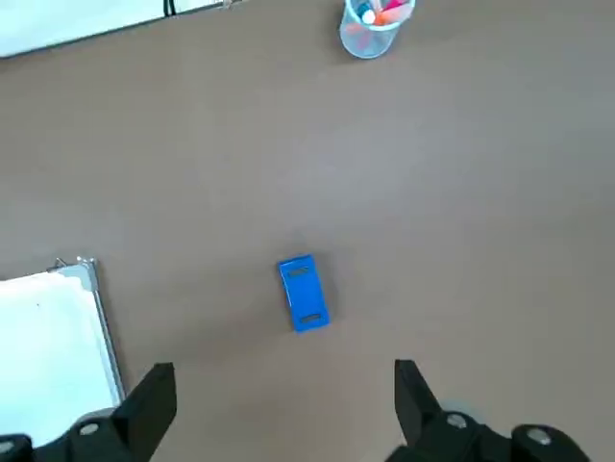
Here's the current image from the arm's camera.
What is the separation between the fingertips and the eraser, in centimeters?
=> 40.2
